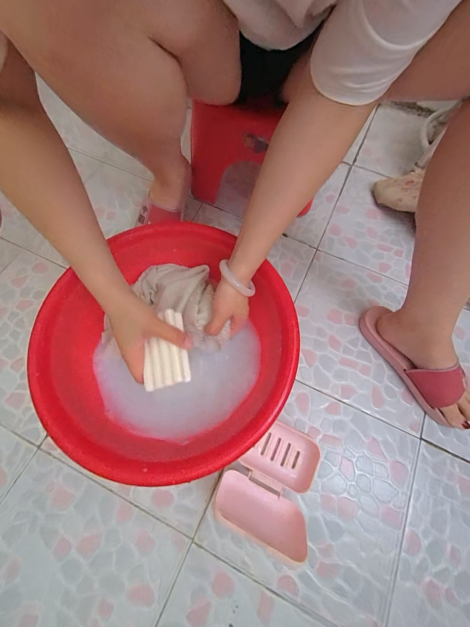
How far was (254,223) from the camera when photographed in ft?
1.089

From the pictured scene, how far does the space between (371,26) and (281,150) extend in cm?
12.0

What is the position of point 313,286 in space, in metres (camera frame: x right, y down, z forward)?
(0.170, -0.059, 0.531)

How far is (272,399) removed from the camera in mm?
332

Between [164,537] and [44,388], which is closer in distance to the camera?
[44,388]

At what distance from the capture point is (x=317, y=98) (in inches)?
10.61

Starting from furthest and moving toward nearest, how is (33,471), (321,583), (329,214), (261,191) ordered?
(329,214) > (33,471) > (321,583) > (261,191)

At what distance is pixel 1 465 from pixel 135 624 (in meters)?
0.308

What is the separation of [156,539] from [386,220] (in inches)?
30.23

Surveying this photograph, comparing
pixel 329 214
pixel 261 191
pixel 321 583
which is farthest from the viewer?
pixel 329 214

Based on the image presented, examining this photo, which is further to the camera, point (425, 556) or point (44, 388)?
point (425, 556)

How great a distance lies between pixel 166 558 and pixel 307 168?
1.891 feet

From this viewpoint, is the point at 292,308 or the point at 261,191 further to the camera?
the point at 292,308

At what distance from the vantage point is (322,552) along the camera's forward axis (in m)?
0.376

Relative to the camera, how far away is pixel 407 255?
555mm

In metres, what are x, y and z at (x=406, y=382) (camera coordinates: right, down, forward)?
(0.319, 0.128, 0.457)

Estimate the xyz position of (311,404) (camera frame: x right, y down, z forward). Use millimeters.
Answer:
(141, 167, 450)

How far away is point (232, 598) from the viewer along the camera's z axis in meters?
0.352

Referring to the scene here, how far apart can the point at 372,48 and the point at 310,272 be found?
36.6 centimetres

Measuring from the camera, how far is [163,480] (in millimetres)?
290

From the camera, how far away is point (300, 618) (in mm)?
350

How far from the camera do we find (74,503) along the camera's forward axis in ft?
1.269

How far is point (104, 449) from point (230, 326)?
0.771 feet
